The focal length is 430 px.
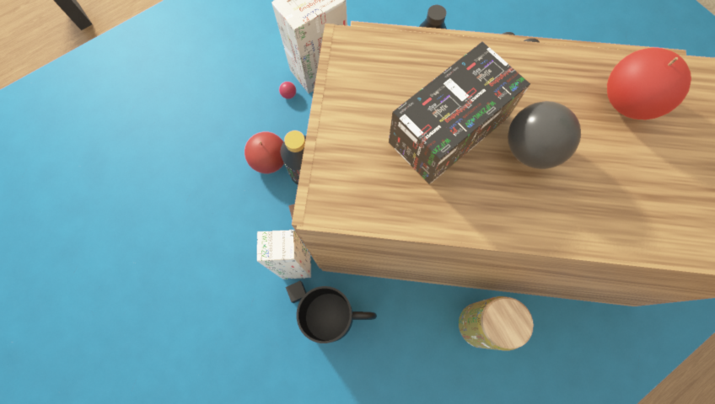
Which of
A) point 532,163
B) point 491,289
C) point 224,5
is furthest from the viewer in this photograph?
point 224,5

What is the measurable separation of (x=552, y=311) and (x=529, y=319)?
6.72 inches

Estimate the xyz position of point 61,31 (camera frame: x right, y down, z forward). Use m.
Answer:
(-1.277, -0.738, 1.839)

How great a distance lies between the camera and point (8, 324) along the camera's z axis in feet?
2.273

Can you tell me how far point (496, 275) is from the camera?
0.561 metres

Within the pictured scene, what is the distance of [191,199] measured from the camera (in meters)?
0.753

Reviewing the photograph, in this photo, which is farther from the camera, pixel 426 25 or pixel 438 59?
pixel 426 25

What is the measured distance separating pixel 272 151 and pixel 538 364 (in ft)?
1.788

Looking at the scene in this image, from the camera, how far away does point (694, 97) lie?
0.472 metres

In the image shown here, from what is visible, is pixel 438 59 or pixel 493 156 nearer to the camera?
pixel 493 156

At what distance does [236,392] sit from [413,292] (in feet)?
1.043

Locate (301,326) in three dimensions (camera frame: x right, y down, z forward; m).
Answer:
(-0.080, 0.178, 0.608)

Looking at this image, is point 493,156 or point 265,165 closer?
point 493,156

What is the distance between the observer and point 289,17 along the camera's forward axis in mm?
651

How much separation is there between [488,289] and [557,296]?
0.109 metres

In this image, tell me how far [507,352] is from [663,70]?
453 mm

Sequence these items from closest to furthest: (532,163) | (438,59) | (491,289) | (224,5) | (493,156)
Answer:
(532,163) → (493,156) → (438,59) → (491,289) → (224,5)

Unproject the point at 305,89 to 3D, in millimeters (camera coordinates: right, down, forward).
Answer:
(-99, -215, 814)

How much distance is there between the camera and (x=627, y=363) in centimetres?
66.4

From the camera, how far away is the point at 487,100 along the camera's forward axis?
0.397m

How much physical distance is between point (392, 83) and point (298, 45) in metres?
0.265

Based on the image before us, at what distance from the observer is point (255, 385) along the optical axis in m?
0.661

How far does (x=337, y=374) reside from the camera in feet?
2.178
